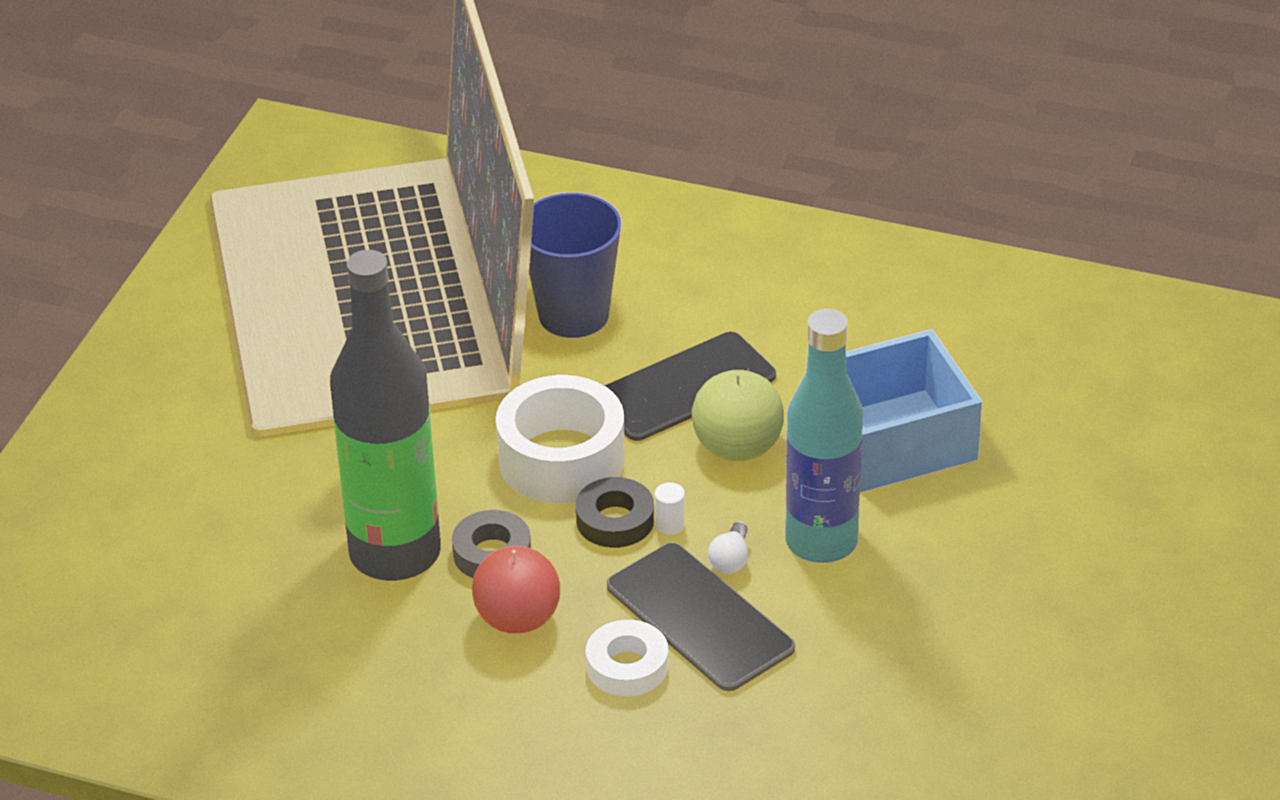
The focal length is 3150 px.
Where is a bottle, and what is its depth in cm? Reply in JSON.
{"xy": [824, 449], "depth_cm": 246.5}
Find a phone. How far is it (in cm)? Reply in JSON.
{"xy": [680, 382], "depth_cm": 270.4}
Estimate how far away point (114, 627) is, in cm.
250.8
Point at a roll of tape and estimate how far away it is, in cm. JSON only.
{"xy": [559, 413], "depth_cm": 266.1}
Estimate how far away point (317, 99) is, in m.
4.35
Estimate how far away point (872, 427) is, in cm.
257.2
